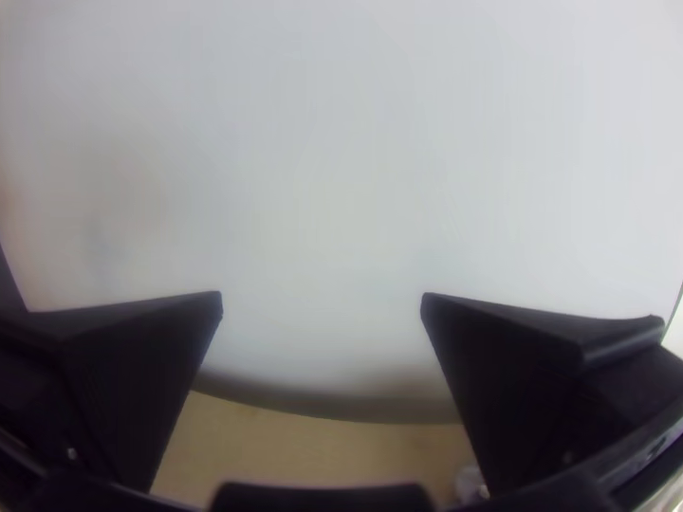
> Please tell me the depth of the spot at pixel x=359, y=256 as seen from the camera.
It's 50.9 centimetres away.
> does the spot at pixel x=89, y=166 sit closer to the lens than the spot at pixel x=232, y=468 does
True or false?
False
> Checking: how far is the spot at pixel x=203, y=480 from my camera right now?
The spot at pixel x=203, y=480 sits about 39.7 centimetres away.
> Is the spot at pixel x=117, y=160 farther from the camera than the spot at pixel x=195, y=82, or is it the other way around?
Farther: the spot at pixel x=117, y=160
> If you stretched a string from the spot at pixel x=232, y=468 straight to the spot at pixel x=470, y=186, how long would it be?
Just about 56.7 centimetres.
> How far into the scene is the spot at pixel x=470, y=186, counting from the camera?
It's about 42.5 centimetres away.
